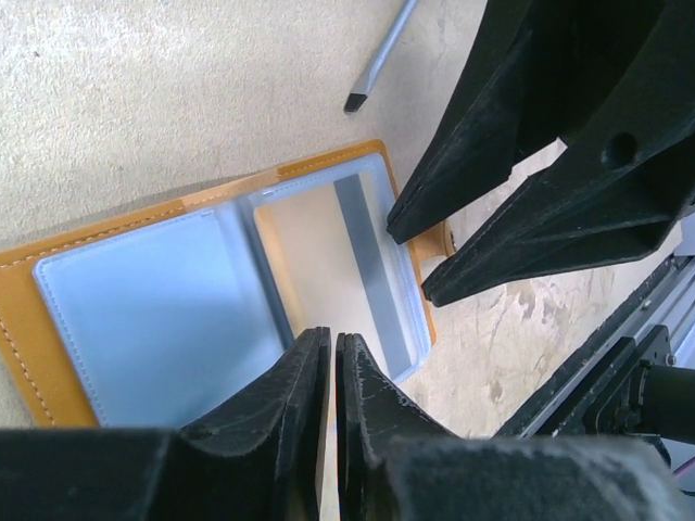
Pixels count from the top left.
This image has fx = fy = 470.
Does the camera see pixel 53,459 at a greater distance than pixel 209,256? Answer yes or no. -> no
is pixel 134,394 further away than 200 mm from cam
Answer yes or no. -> no
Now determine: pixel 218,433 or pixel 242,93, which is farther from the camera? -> pixel 242,93
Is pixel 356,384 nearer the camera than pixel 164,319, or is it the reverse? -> pixel 356,384
